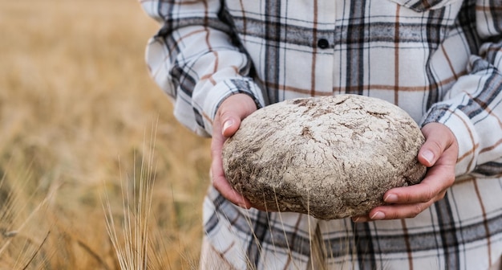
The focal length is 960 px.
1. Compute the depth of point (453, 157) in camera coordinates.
1.31m
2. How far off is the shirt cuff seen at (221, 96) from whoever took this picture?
1.41m
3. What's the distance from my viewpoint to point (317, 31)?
1.42m
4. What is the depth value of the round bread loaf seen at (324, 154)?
1.23m
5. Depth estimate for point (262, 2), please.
1.45m
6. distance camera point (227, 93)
1.41m
